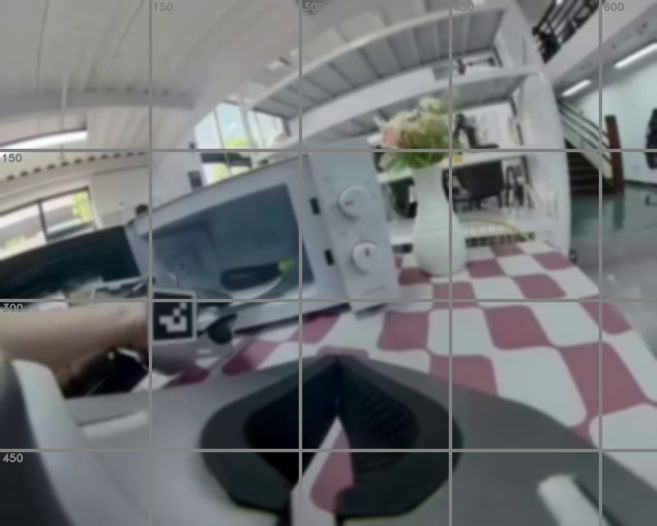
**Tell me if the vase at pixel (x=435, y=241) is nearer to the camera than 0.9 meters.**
yep

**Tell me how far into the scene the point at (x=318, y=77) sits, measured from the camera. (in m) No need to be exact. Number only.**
1.22

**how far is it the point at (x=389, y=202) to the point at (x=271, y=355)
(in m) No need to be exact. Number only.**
1.99

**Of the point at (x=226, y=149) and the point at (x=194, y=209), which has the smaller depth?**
point at (x=194, y=209)

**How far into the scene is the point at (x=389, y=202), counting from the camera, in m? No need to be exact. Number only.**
2.01

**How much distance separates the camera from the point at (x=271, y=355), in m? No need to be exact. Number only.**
0.29

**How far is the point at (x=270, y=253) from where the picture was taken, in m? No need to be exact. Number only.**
0.38

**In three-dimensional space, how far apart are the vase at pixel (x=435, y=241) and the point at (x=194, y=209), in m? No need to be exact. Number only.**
0.40

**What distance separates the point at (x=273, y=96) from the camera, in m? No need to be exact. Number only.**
1.35

